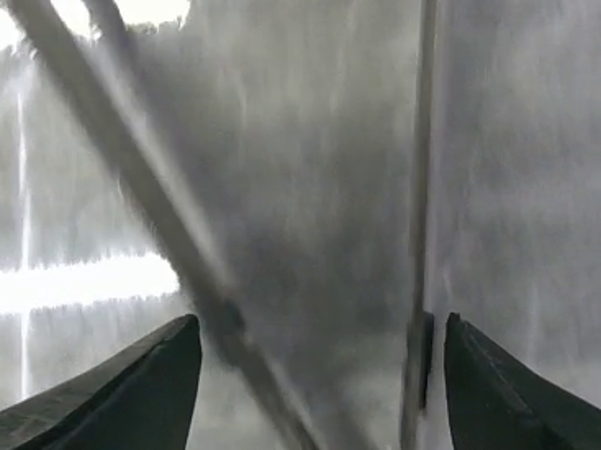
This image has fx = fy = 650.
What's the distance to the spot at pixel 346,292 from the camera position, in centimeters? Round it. It's roughly 15 centimetres from the lens.
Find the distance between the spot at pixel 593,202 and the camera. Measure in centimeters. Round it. It's about 14 centimetres away.
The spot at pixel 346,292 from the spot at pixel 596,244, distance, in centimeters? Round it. roughly 6 centimetres
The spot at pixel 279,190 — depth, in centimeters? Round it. Somewhere near 14 centimetres.
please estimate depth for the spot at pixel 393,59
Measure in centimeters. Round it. Roughly 13 centimetres.
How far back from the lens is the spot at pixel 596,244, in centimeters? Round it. 14 centimetres, roughly.
